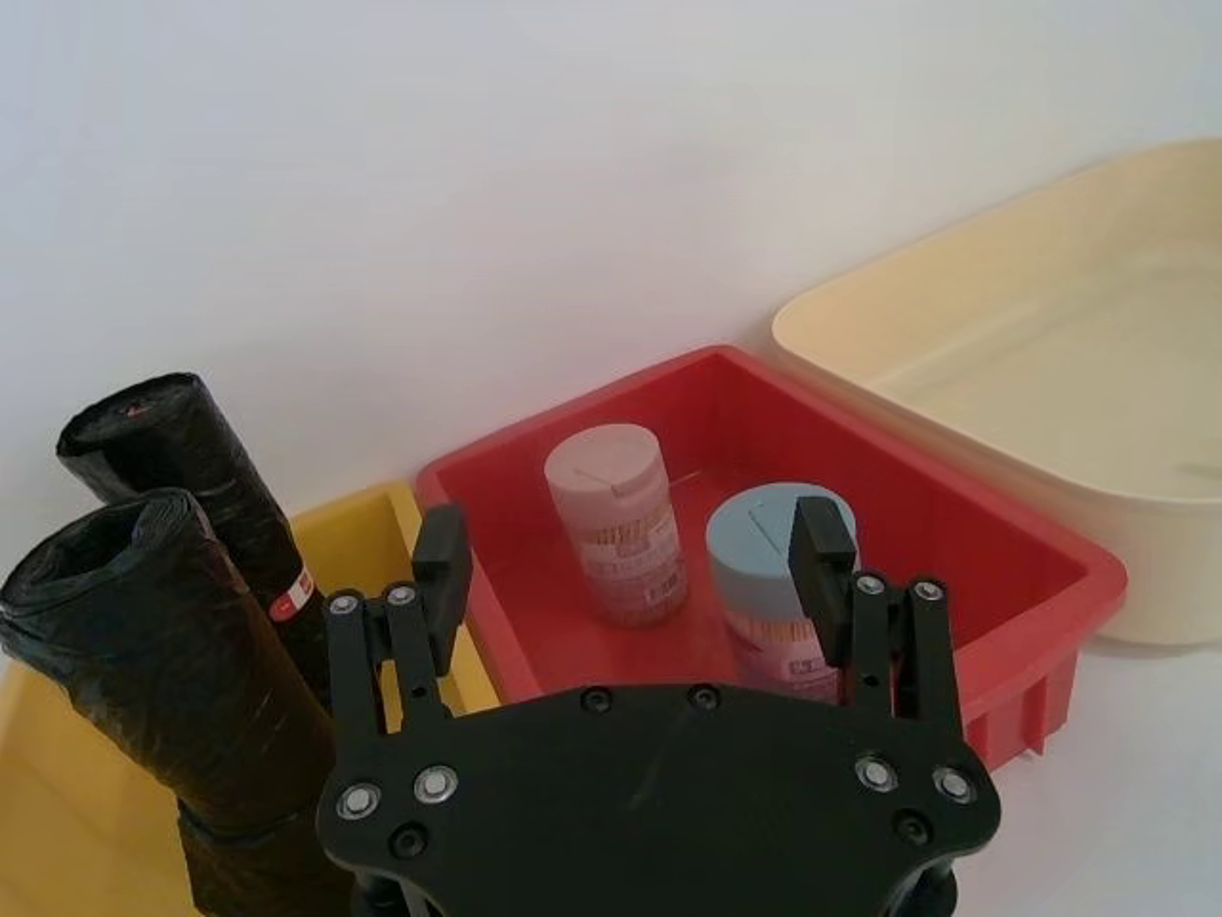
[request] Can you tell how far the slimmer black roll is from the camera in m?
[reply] about 0.258m
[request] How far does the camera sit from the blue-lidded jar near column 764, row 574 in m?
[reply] about 0.239m
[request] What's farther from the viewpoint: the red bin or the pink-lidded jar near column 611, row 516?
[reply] the pink-lidded jar
